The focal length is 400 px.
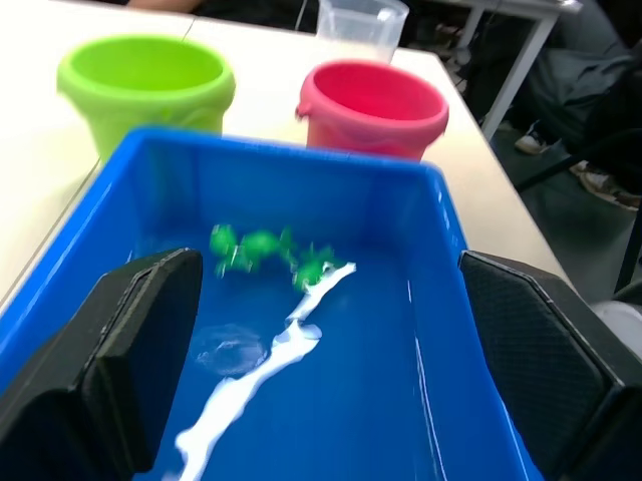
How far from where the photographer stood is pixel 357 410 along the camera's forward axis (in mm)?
199

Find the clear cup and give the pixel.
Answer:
(361, 24)

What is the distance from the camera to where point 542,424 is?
6.7 cm

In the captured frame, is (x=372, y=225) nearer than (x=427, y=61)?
Yes

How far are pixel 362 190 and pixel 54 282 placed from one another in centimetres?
16.7

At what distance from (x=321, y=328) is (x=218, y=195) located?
0.10 meters

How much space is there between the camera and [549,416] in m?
0.07

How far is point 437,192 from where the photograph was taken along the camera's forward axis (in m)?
0.23

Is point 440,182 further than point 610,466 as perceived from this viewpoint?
Yes

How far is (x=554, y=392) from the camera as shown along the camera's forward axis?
0.208 ft

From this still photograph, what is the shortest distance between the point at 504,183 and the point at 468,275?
360 mm

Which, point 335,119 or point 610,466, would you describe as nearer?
point 610,466

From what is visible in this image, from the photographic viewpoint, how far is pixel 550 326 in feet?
0.21

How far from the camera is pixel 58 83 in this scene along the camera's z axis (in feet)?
0.83

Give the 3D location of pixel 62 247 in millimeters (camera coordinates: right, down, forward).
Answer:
(-110, 4, 167)

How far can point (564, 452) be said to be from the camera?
62 millimetres

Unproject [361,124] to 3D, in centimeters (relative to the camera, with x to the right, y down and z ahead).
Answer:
(2.8, -7.5, 26.2)

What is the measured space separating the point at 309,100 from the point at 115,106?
0.415ft
